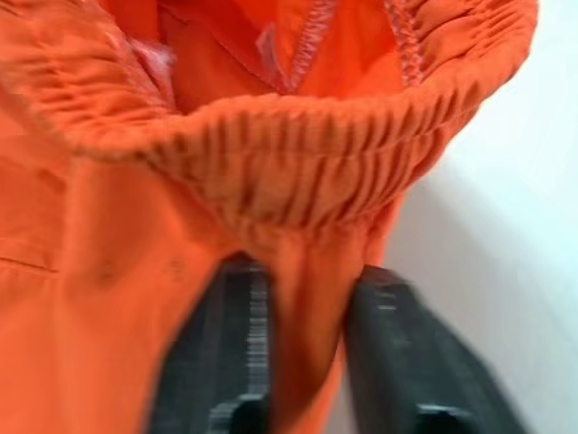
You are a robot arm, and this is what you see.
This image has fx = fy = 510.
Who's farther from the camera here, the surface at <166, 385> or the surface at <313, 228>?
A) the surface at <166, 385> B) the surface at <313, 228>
B) the surface at <313, 228>
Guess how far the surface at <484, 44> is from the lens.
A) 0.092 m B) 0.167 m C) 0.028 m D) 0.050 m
A) 0.092 m
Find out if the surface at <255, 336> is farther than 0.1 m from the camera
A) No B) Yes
A) No
